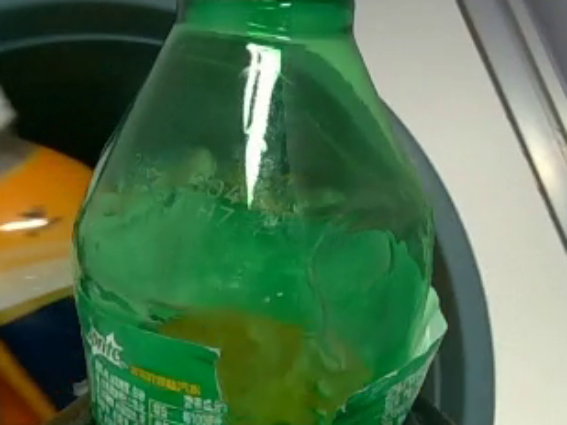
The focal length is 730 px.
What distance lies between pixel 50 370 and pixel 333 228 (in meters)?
0.157

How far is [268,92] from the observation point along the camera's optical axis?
9.6 centimetres

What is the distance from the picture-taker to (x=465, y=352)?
0.195 meters

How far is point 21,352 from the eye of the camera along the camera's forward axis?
220mm

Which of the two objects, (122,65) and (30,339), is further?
(122,65)

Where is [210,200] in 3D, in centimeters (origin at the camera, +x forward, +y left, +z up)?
(9.6, 1.0, 0.1)

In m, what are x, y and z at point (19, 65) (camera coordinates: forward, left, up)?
(0.241, 0.086, 0.047)

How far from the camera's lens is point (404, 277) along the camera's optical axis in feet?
0.338

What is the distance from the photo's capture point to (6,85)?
0.800ft

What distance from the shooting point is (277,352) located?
0.096 m

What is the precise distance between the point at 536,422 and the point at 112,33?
336 millimetres

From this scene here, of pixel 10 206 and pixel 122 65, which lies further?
pixel 122 65

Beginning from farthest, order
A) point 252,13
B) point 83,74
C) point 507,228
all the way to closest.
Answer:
point 507,228
point 83,74
point 252,13

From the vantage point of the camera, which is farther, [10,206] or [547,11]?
[547,11]

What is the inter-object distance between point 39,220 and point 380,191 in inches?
5.66

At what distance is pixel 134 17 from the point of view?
243 millimetres

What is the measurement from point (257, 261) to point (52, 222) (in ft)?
0.456

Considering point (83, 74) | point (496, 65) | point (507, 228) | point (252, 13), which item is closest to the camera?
point (252, 13)

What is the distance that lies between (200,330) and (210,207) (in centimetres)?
1.6

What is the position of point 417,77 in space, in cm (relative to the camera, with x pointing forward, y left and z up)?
(49.2, -8.8, 8.8)

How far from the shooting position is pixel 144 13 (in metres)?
0.242

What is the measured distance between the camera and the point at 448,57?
499 millimetres
